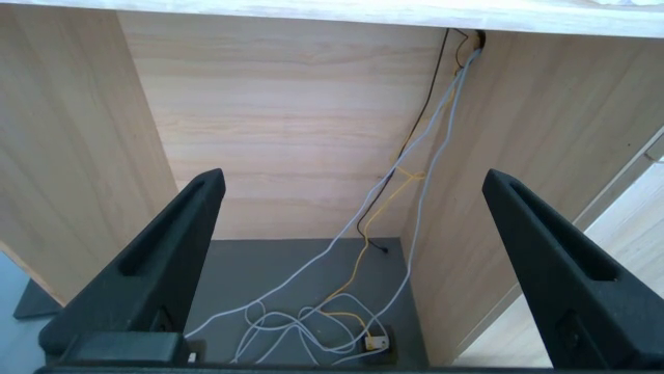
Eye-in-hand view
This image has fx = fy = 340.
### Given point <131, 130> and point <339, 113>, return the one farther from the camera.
point <339, 113>

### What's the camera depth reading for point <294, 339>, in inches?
39.5 in

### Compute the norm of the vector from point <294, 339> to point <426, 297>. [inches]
15.6 in

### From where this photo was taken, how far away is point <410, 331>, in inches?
41.0 in

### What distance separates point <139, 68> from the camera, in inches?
29.6 in

